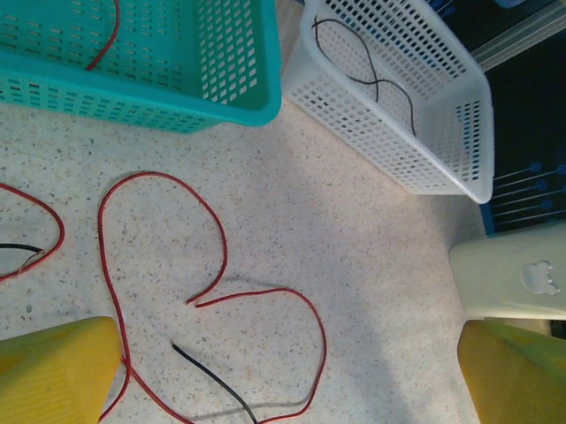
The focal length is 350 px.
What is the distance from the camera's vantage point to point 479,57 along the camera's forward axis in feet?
2.343

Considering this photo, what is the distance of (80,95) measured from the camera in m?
0.239

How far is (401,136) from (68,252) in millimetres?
343

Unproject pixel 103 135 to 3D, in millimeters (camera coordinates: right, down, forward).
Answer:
(-159, -67, 301)

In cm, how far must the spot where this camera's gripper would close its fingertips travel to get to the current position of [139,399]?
23.7

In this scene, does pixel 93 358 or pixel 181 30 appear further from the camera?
pixel 181 30

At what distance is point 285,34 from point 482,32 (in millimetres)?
448

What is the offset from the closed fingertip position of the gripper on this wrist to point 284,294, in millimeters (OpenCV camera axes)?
(0, 54, 274)

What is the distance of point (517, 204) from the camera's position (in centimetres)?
67.0

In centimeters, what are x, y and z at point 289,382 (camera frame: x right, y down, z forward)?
(0.7, 17.3, 34.4)

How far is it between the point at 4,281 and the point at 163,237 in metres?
0.115

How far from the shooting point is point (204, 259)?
32.7 cm

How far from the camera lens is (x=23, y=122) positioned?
0.269 meters

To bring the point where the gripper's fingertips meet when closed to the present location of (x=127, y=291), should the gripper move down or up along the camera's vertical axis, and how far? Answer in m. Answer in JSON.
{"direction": "down", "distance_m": 0.032}

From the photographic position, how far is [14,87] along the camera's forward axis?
0.752 feet

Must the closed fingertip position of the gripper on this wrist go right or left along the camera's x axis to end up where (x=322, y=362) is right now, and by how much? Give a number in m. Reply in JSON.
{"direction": "right", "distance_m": 0.041}

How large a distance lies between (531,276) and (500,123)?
1.236ft

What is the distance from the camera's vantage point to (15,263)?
0.803 ft

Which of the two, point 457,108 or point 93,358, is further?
point 457,108

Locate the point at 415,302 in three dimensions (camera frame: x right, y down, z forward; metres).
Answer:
(0.188, 0.129, 0.486)

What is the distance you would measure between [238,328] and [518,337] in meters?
0.281

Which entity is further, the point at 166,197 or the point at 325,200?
the point at 325,200

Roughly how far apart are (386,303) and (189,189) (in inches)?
11.50

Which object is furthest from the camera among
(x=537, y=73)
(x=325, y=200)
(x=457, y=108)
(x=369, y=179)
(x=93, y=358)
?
(x=537, y=73)

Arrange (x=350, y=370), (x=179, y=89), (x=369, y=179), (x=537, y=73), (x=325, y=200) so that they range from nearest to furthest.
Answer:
(x=179, y=89), (x=350, y=370), (x=325, y=200), (x=369, y=179), (x=537, y=73)

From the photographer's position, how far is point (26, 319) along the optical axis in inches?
9.50

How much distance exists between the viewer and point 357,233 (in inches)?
17.89
